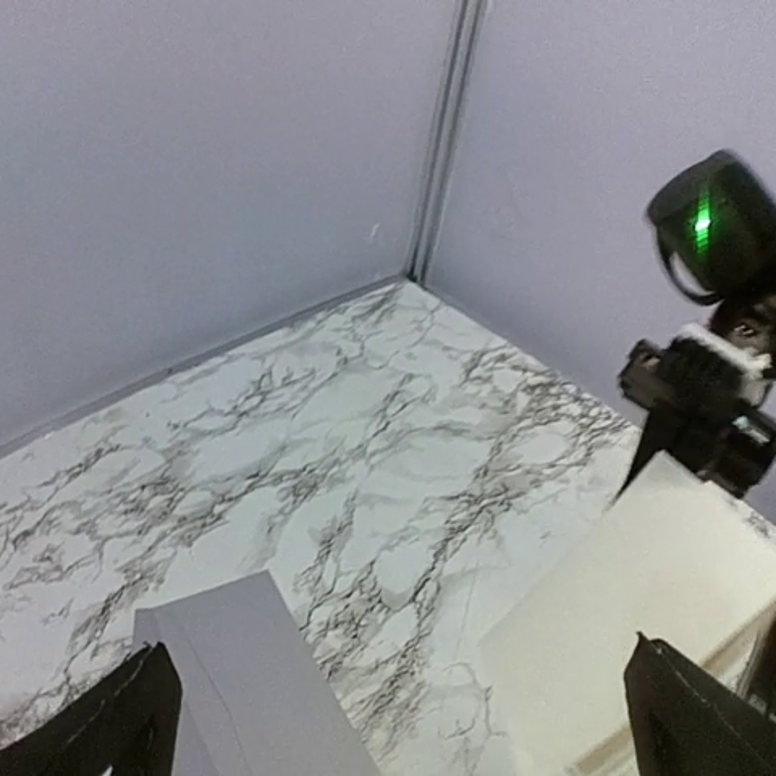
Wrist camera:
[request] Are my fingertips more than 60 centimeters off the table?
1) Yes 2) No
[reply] 2)
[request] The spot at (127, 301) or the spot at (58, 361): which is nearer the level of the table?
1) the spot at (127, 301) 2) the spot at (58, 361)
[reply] 2)
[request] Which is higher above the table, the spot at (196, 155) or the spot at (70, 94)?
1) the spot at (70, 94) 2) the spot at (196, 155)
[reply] 1)
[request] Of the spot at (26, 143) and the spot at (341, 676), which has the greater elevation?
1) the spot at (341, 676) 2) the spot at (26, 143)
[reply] 2)
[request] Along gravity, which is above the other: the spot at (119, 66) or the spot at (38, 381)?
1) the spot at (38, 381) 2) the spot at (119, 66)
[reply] 2)
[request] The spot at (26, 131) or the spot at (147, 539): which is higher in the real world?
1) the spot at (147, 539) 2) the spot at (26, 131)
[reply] 2)
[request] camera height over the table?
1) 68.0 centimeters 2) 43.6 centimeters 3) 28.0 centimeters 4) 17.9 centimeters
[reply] 2)
